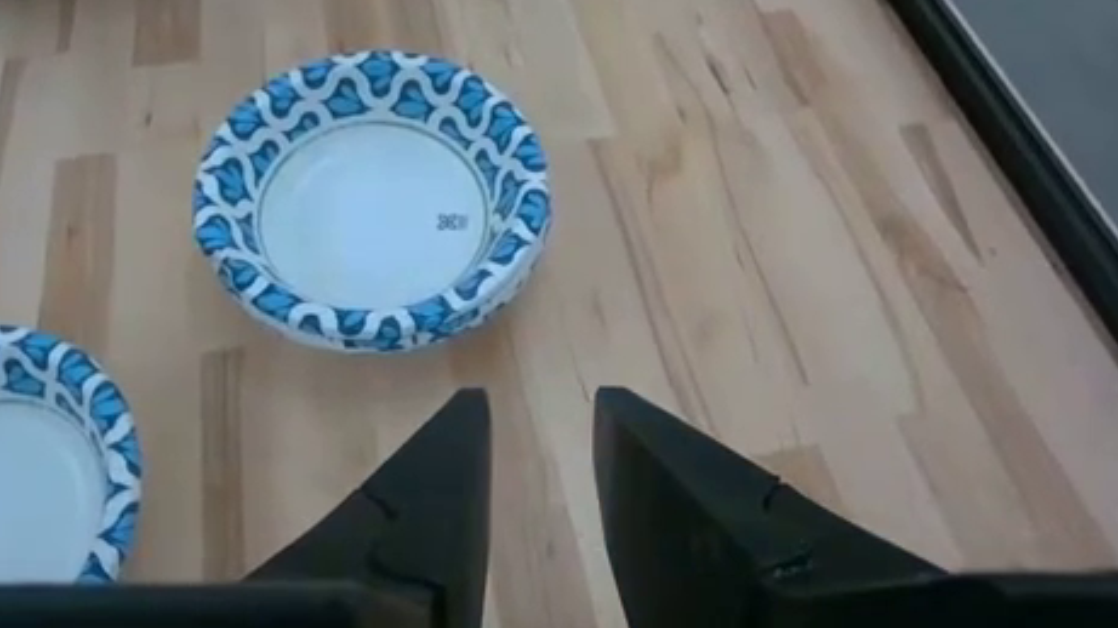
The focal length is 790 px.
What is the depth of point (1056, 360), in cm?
41.7
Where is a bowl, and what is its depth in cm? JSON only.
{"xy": [374, 170], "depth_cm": 46.3}
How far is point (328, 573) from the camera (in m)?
0.06
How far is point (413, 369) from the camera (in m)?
0.42
